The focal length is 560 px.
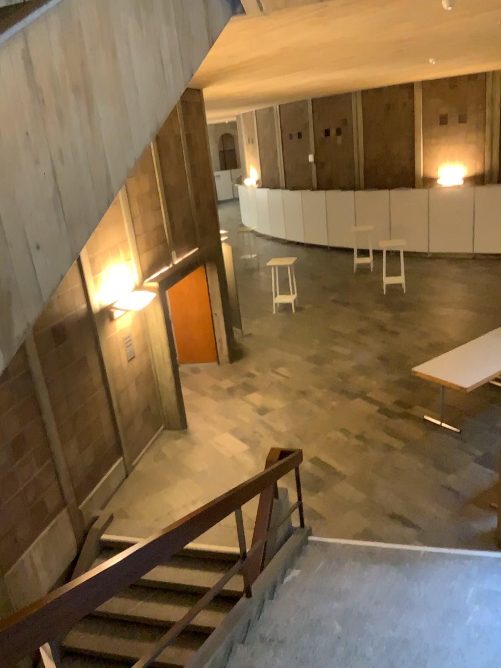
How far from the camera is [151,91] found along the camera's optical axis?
282cm

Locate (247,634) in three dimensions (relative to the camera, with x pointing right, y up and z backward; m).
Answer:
(-0.01, -1.85, -3.35)

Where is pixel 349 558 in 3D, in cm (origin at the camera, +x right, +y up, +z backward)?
(82, -189, -454)

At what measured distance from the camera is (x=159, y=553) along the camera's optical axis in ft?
7.73

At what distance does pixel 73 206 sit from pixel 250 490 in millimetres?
1965

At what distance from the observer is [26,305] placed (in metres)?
1.88

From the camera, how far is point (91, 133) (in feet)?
7.57

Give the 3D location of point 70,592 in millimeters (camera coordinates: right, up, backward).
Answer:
(-575, -854, -1792)

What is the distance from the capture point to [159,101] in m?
2.89

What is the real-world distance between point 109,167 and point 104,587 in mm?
1683

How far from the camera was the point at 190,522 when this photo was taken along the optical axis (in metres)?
2.68

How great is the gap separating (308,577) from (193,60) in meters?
3.74

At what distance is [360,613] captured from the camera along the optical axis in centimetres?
371

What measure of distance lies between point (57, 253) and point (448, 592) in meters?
3.59

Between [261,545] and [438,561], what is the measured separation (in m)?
1.44

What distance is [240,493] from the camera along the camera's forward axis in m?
3.20

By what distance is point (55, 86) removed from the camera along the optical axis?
2.06 metres
